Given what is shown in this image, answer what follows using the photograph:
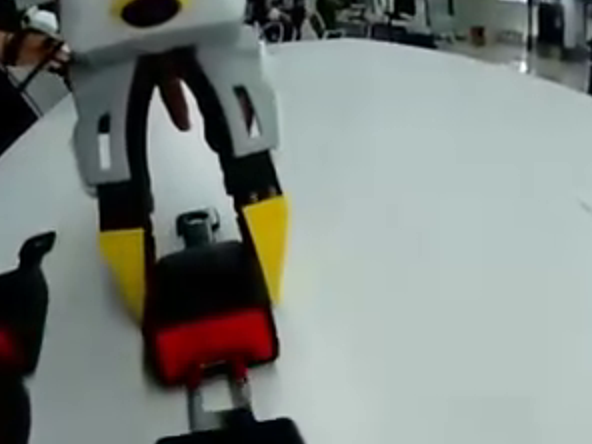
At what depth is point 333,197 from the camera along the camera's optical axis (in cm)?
30.1

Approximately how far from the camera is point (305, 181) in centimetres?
32.9

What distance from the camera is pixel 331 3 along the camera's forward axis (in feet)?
18.491

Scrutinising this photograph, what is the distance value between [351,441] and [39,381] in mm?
141

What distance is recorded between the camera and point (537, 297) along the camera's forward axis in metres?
0.195

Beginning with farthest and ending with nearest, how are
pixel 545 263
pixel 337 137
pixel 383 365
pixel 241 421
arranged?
1. pixel 337 137
2. pixel 545 263
3. pixel 383 365
4. pixel 241 421

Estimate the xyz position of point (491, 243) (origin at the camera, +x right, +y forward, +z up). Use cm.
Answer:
(12.1, 24.1, -0.8)

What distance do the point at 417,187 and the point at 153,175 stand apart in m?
0.230

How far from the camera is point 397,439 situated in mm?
131

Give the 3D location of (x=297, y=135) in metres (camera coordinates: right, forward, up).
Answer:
(0.003, 0.439, 0.092)

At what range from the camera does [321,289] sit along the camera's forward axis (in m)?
0.208

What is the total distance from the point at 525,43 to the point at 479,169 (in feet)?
20.178

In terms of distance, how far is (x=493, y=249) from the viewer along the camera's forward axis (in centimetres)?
23.5

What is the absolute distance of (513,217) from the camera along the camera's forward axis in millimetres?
269

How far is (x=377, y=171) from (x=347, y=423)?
23.8cm

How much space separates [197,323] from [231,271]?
0.034 m

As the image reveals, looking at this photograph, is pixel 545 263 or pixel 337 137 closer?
pixel 545 263

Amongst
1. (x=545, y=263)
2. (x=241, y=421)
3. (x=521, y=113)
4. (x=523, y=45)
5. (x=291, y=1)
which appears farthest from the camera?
(x=291, y=1)

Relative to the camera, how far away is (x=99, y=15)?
0.129 meters

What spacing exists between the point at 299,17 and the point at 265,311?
250.29 inches

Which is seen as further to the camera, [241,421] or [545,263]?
[545,263]

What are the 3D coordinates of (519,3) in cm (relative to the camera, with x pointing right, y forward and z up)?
(325.0, 481.7, 323.8)

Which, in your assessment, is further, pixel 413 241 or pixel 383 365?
pixel 413 241
